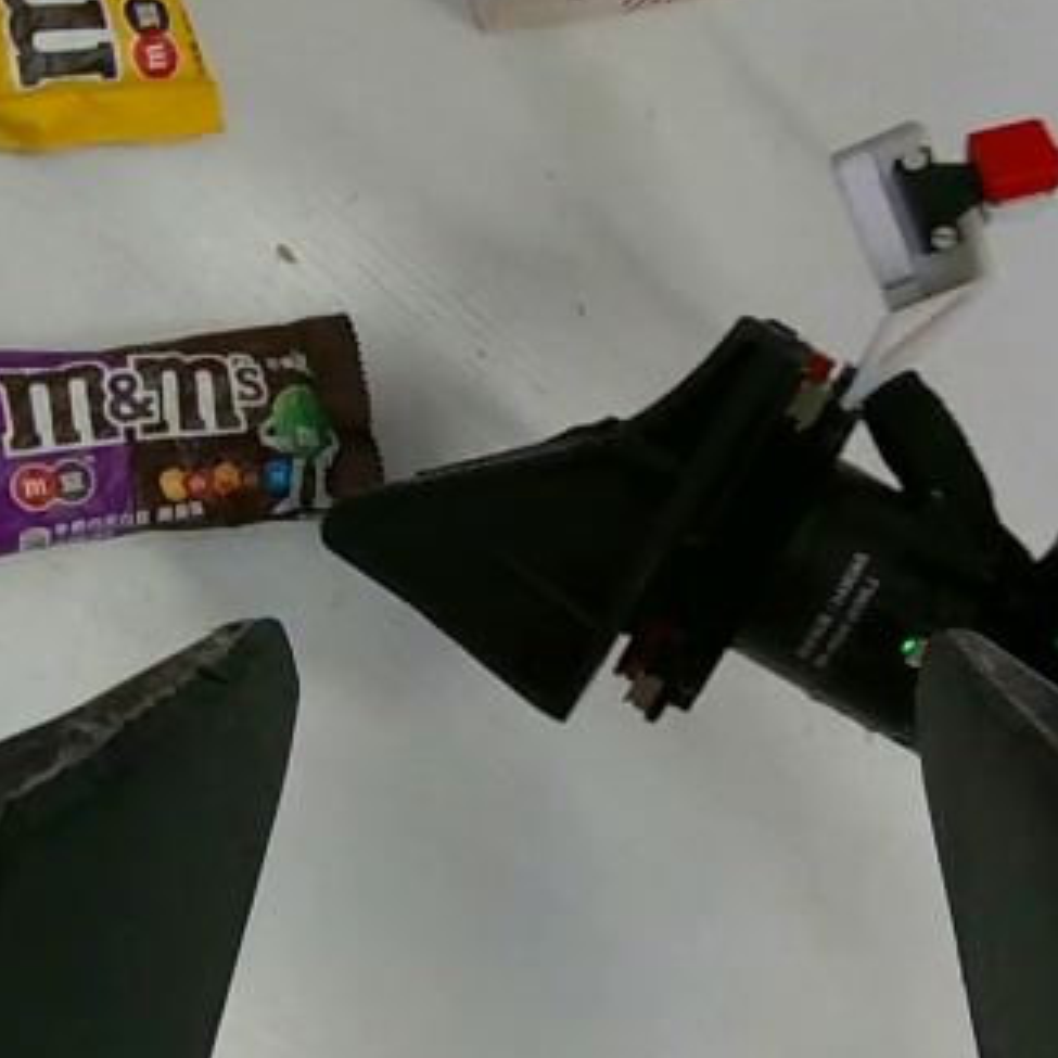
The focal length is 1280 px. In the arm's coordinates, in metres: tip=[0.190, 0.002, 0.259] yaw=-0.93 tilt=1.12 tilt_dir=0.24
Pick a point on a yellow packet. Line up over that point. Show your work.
Yellow packet: pixel (89, 43)
Spot straight below the gripper: (56, 633)
Offset right in the image ≈ -0.005 m, after correcting for the viewing angle (in raw pixels, the point is right of the landing spot)
Offset up in the image ≈ 0.156 m
Image right, in the arm's axes = (cos(yaw), sin(yaw)) = (cos(-0.93), sin(-0.93)) = (0.598, -0.802)
Image up, in the arm's axes = (-sin(yaw), cos(yaw)) = (0.802, 0.598)
Move = offset right × image right + offset up × image up = -0.005 × (0.598, -0.802) + 0.156 × (0.802, 0.598) = (0.122, 0.097) m
Goal = tip + move = (0.190, 0.002) + (0.122, 0.097) = (0.312, 0.099) m
Distance to move = √(0.122² + 0.097²) = 0.156 m
Lined up already (within 0.02 m)? 0.156 ≥ 0.02, so no
